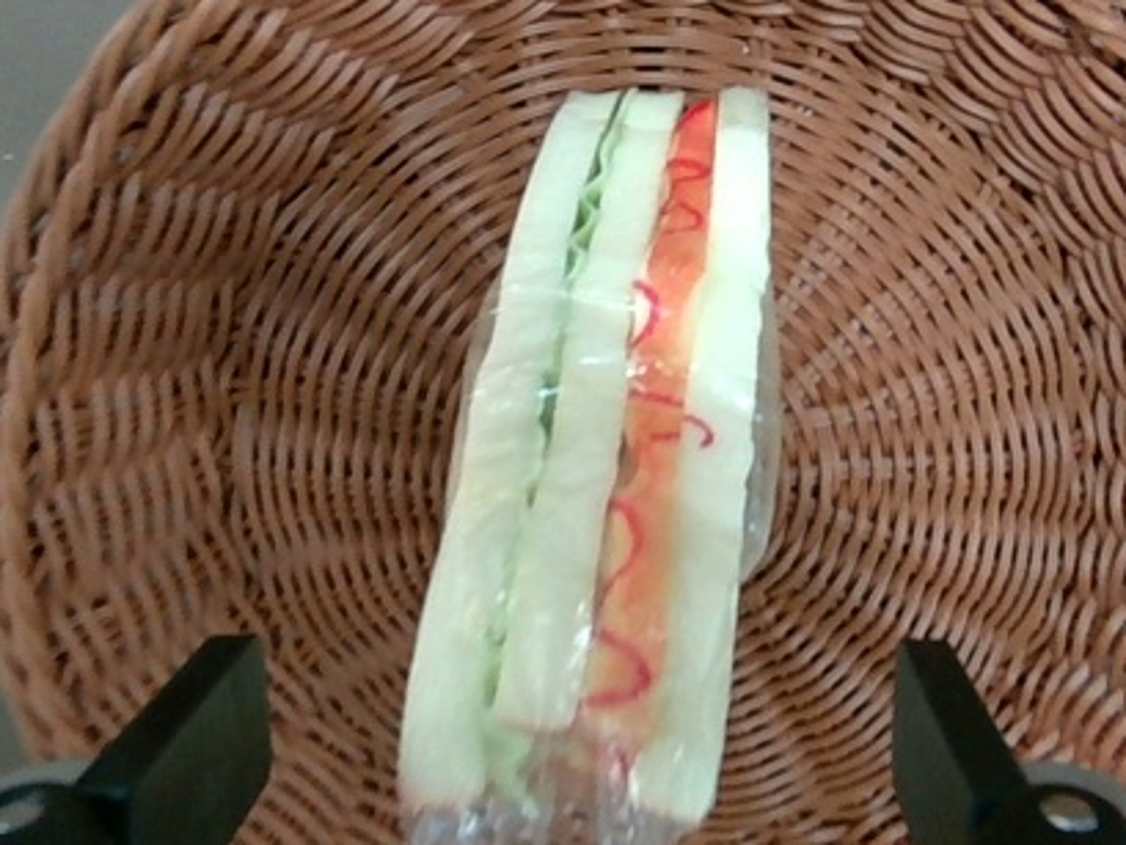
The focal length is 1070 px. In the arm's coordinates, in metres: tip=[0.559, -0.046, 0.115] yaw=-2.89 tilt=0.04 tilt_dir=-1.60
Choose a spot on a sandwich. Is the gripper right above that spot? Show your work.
Sandwich: pixel (601, 524)
Going straight down, the gripper lands at: (589, 656)
Offset right in the image ≈ 0.003 m
Offset up in the image ≈ 0.018 m
Image right, in the arm's axes = (cos(yaw), sin(yaw)) = (cos(-2.89), sin(-2.89)) = (-0.969, -0.249)
Image up, in the arm's axes = (-sin(yaw), cos(yaw)) = (0.249, -0.969)
Move = offset right · image right + offset up · image up = 0.003 · (-0.969, -0.249) + 0.018 · (0.249, -0.969) = (0.002, -0.018) m
Goal = tip + move = (0.559, -0.046) + (0.002, -0.018) = (0.561, -0.064) m
Length of the move = √(0.002² + (-0.018)²) = 0.018 m
Lined up (within 0.02 m)? 0.018 < 0.02, so yes
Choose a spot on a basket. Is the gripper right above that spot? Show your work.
Basket: pixel (1075, 328)
Going straight down, the gripper lands at: (589, 656)
Offset right in the image ≈ 0.115 m
Offset up in the image ≈ 0.034 m
Image right, in the arm's axes = (cos(yaw), sin(yaw)) = (cos(-2.89), sin(-2.89)) = (-0.969, -0.249)
Image up, in the arm's axes = (-sin(yaw), cos(yaw)) = (0.249, -0.969)
Move = offset right · image right + offset up · image up = 0.115 · (-0.969, -0.249) + 0.034 · (0.249, -0.969) = (-0.103, -0.062) m
Goal = tip + move = (0.559, -0.046) + (-0.103, -0.062) = (0.456, -0.108) m
Length of the move = √((-0.103)² + (-0.062)²) = 0.120 m
Lined up (within 0.02 m)? 0.120 ≥ 0.02, so no
